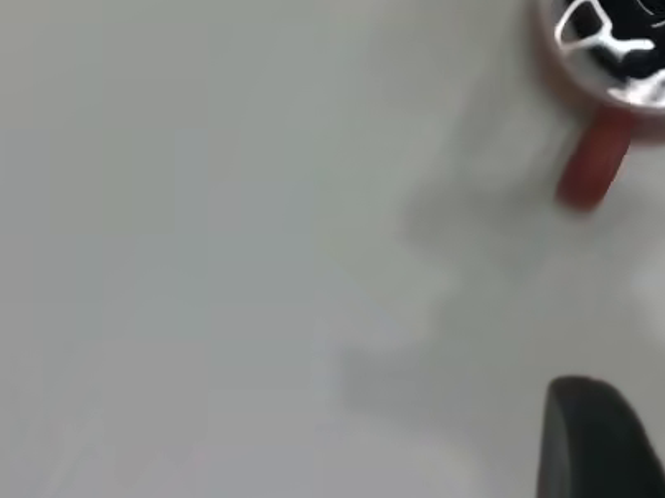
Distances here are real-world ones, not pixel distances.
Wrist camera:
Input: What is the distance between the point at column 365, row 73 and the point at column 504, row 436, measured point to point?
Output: 17.5 centimeters
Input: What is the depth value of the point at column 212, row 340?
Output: Its depth is about 48.3 centimeters.
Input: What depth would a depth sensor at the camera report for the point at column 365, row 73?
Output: I'd say 45.9 centimeters.
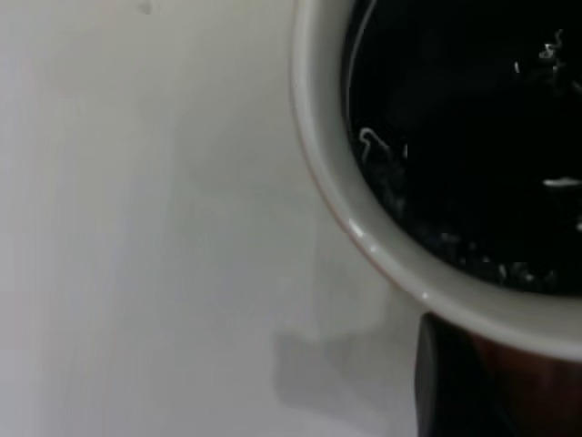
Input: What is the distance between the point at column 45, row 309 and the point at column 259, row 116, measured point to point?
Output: 12.2 centimeters
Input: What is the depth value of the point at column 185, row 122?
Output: Its depth is about 20.6 centimeters.
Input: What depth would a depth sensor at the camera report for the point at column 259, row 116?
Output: I'd say 19.7 centimeters.
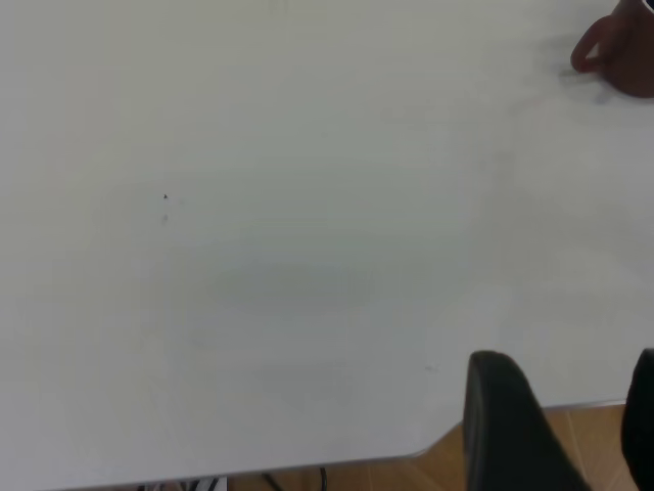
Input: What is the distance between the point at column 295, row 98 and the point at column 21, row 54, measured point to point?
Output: 27.9 centimeters
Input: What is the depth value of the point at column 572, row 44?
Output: Its depth is about 61.5 centimeters.
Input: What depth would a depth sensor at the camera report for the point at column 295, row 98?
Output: I'd say 59.4 centimeters.
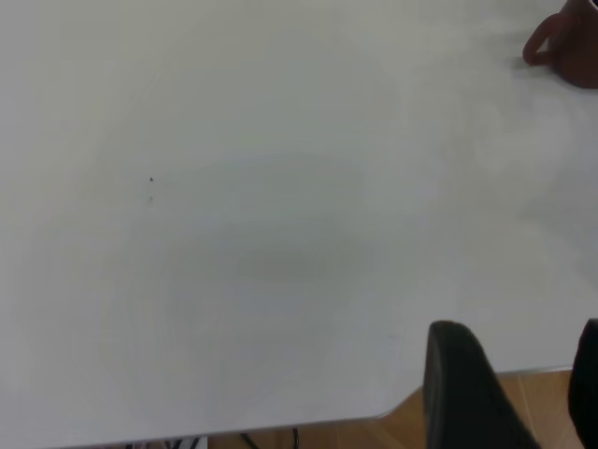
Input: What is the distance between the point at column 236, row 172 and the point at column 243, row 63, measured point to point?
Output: 13.5 centimeters
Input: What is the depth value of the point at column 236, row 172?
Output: Its depth is about 55.1 centimeters.
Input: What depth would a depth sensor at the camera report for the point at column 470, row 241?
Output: I'd say 51.4 centimeters.
